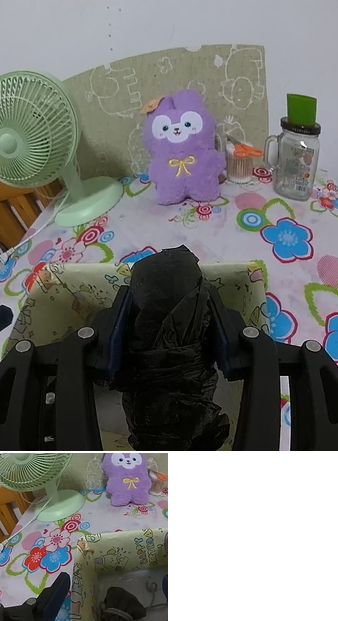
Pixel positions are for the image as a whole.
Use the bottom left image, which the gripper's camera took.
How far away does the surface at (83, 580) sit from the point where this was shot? Close to 13.8 cm.
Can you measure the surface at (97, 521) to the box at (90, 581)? My estimate is 21.3 cm.
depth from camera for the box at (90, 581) It's 16.2 cm away.
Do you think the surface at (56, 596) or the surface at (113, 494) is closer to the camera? The surface at (56, 596) is in front.
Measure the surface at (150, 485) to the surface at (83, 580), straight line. It comes to 36.1 cm.
